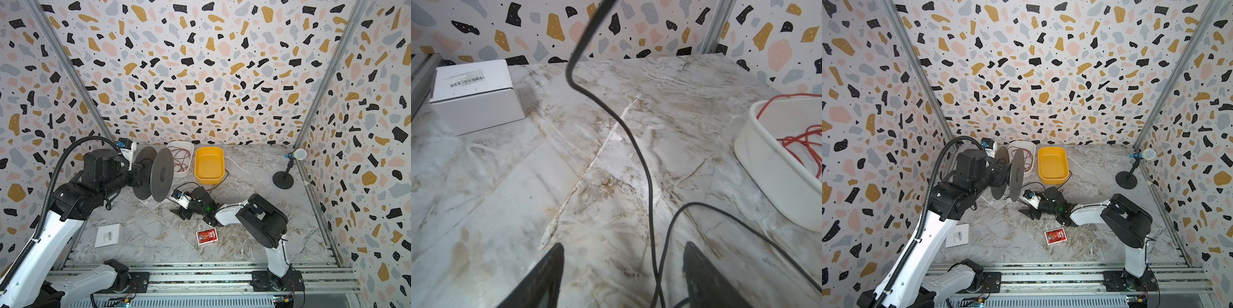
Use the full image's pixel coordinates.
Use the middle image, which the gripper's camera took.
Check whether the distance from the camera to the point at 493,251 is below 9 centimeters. Nope.
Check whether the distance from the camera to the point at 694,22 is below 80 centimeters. Yep.
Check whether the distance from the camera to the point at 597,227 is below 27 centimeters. Yep.
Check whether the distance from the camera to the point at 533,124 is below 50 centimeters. Yep.
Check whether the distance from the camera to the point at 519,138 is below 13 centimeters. Nope.
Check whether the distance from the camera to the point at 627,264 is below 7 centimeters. Nope.
